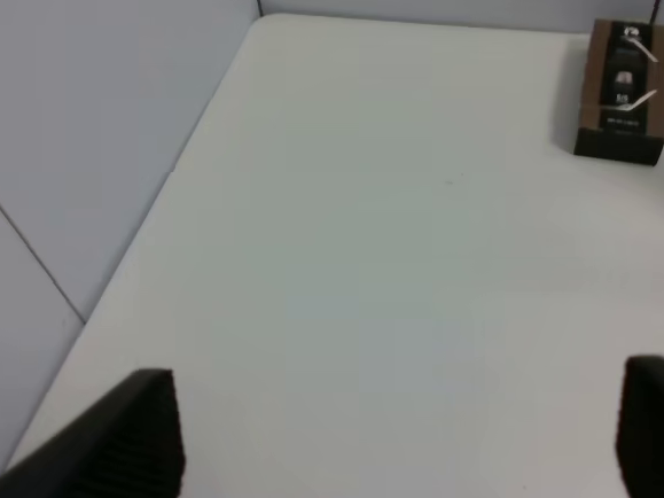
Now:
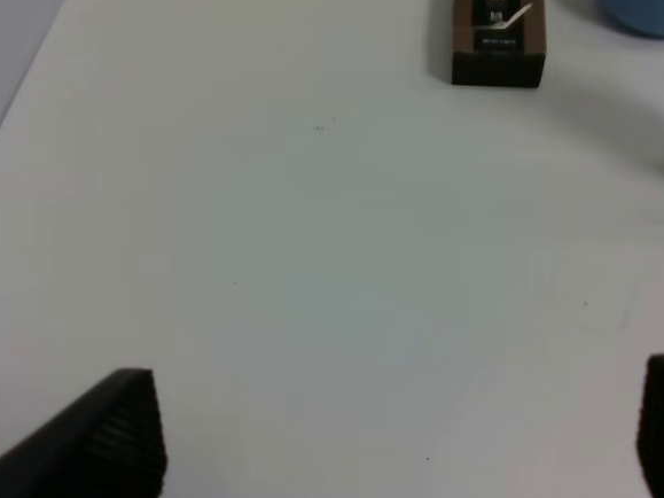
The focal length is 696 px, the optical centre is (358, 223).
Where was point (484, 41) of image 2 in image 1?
[609, 120]
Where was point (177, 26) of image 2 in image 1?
[332, 79]
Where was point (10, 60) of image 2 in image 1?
[196, 97]
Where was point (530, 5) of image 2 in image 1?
[655, 91]
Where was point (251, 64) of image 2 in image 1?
[394, 119]
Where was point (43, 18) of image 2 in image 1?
[222, 63]
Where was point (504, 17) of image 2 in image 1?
[629, 100]
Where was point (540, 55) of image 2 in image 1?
[660, 139]
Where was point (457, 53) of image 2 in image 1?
[582, 128]
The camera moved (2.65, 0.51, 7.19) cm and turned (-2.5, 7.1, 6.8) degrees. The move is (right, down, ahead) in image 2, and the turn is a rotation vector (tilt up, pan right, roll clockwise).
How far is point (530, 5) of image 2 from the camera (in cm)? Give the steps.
In image 1: (655, 91)
Lens distortion: small
With the camera's turn undone = (655, 91) rotated by (2.5, -7.1, -6.8) degrees = (542, 37)
Shift in y = 37 - 5 = 32 px
Pixels from centre = 37 - 223 = -186 px
Depth = (focal length * move down - pixels from centre * move ahead) / shift = (696 * 0.51 - (-186) * 7.19) / 32 = (354.96 - (-1337.34)) / 32 = 1692.3 / 32 = 52.9 cm
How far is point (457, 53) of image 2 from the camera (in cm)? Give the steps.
In image 1: (582, 128)
Lens distortion: small
With the camera's turn undone = (582, 128) rotated by (2.5, -7.1, -6.8) degrees = (477, 80)
Shift in y = 80 - 53 = 27 px
Pixels from centre = 80 - 223 = -143 px
Depth = (focal length * move down - pixels from centre * move ahead) / shift = (696 * 0.51 - (-143) * 7.19) / 27 = (354.96 - (-1028.17)) / 27 = 1383.13 / 27 = 51.2 cm
